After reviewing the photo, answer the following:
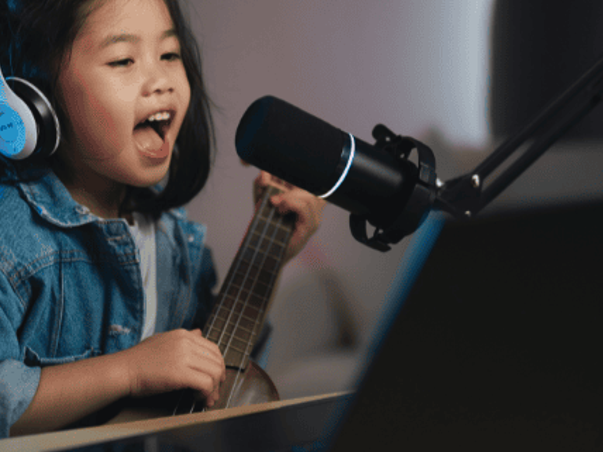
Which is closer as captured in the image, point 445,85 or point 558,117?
point 558,117

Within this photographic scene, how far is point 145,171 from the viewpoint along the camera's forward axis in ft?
3.22

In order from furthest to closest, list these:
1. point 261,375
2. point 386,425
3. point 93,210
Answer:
point 93,210 → point 261,375 → point 386,425

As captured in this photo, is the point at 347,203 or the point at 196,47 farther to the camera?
the point at 196,47

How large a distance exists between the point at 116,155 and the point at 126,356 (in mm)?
257

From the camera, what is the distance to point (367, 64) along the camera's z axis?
8.08 ft

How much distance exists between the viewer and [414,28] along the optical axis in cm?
238

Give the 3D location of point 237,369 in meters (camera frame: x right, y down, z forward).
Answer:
(-0.06, 0.14, 0.85)

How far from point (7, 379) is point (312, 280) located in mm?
1546

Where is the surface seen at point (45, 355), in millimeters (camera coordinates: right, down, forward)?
(-280, 142, 934)

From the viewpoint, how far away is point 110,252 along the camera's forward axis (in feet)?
3.21

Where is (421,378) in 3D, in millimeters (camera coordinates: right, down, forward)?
(51, 64, 370)

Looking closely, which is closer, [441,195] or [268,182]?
[441,195]

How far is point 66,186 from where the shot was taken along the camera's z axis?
1.02m

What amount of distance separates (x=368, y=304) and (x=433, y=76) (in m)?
0.64

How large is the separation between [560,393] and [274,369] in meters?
1.76

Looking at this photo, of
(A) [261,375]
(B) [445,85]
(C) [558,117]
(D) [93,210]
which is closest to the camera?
(C) [558,117]

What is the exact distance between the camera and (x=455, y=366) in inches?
14.9

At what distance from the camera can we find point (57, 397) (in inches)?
31.0

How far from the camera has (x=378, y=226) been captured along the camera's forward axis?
55cm

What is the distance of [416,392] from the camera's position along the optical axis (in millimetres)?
371

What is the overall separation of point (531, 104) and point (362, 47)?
0.56m

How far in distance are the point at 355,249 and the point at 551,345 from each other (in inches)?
76.2
